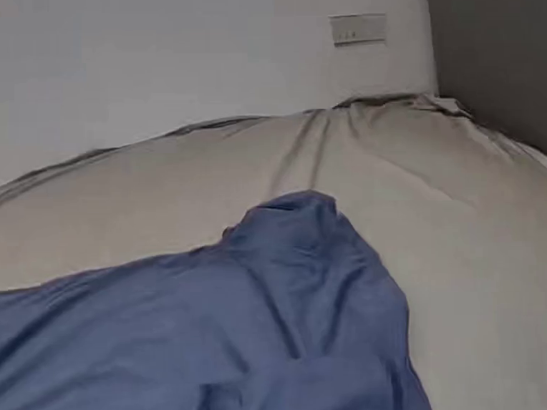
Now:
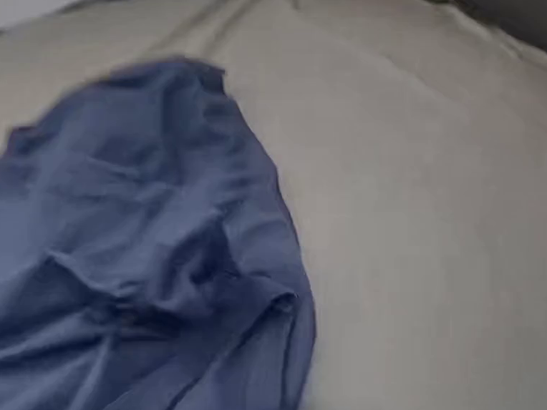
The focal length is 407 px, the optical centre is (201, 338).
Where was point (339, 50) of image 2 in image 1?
[394, 175]
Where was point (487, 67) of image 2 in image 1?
[487, 171]
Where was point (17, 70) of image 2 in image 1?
[171, 187]
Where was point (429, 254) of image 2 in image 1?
[455, 282]
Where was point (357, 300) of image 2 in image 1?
[427, 302]
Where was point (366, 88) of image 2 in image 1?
[415, 202]
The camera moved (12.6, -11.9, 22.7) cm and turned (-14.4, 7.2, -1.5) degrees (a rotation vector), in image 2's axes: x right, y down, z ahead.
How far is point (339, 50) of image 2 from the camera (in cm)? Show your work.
In image 1: (394, 175)
Lens distortion: too large to triangulate
Depth by eye ≈ 36.3 cm
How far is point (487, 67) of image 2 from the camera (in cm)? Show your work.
In image 1: (487, 171)
Lens distortion: too large to triangulate
Depth by eye ≈ 33.4 cm
